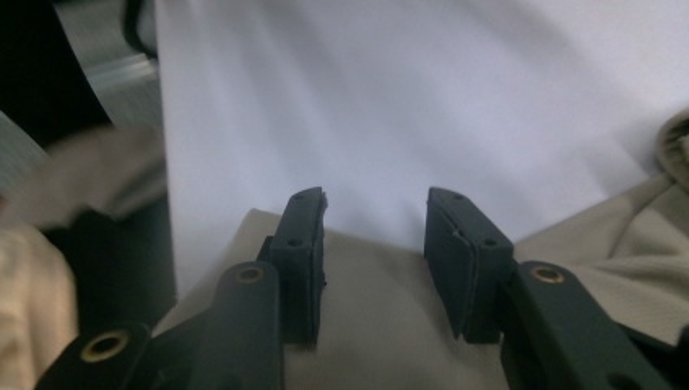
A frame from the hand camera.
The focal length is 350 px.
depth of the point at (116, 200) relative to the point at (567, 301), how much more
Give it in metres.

about 0.216 metres

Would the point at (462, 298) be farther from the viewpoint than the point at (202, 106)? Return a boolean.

false

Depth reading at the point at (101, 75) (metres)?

about 1.169 metres

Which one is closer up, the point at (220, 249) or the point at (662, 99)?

the point at (220, 249)

